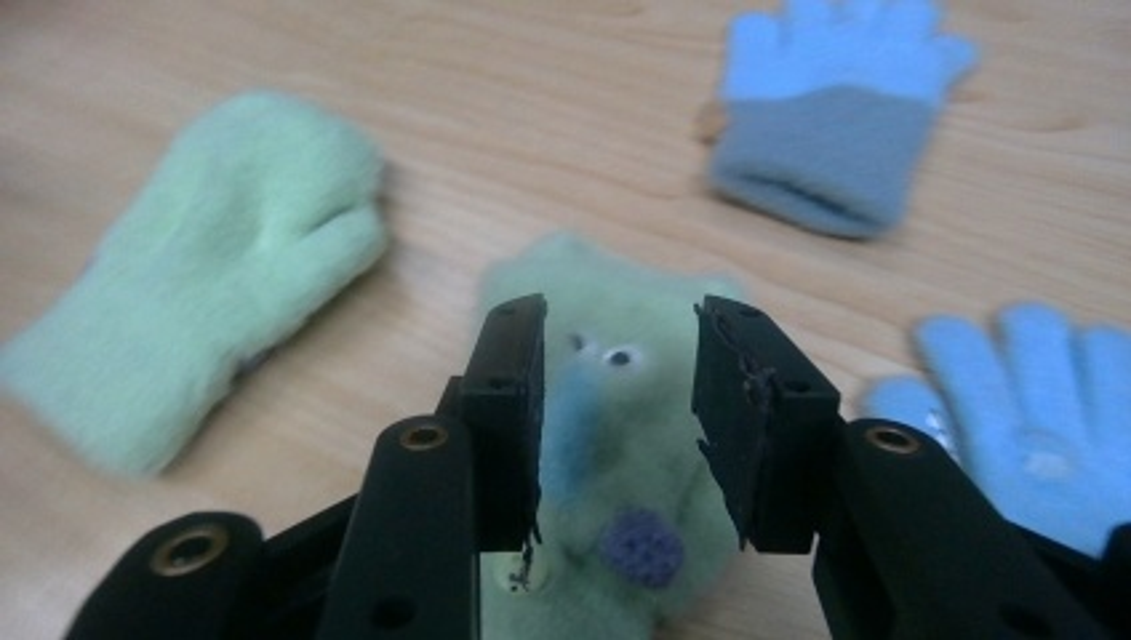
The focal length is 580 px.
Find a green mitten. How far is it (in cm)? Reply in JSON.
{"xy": [249, 233], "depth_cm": 16.3}
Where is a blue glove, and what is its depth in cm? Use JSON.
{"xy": [1025, 409], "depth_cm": 14.3}
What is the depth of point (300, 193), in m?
0.164
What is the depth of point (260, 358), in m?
0.163
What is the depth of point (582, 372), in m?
0.115
